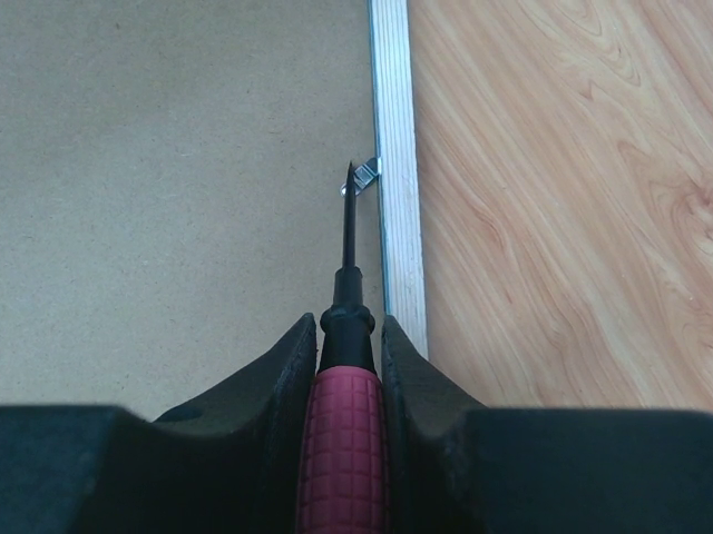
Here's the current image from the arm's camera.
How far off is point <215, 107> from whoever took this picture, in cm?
20.6cm
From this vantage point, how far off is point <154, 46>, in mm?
207mm
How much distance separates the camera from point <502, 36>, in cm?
22.9cm
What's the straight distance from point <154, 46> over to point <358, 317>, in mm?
155mm
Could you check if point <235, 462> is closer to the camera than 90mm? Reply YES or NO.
YES
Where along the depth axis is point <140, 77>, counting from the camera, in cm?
20.5cm
